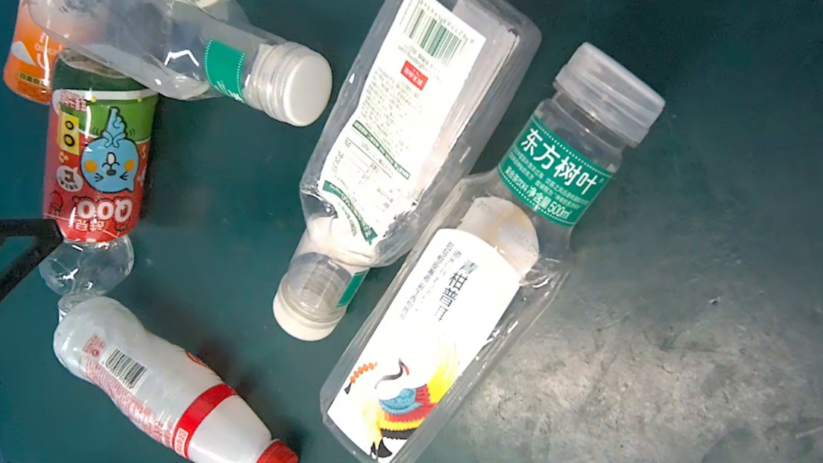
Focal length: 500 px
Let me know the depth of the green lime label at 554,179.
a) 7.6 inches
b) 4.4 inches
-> a)
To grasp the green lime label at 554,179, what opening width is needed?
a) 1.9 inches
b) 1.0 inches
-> b)
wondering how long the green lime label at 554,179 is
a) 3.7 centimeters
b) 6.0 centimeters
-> a)
